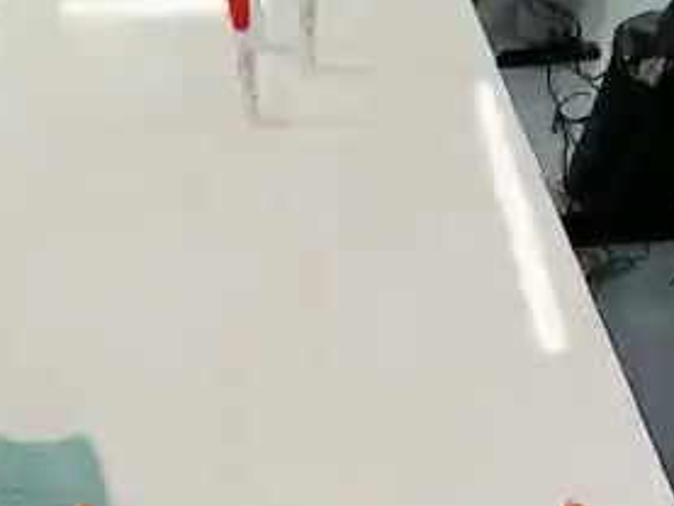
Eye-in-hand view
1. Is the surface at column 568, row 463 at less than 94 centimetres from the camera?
Yes
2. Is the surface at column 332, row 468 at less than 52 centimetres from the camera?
Yes
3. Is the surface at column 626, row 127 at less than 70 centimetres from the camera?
No
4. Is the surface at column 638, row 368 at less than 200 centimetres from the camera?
Yes
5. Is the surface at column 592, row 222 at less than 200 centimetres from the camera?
Yes
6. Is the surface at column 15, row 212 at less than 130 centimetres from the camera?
Yes
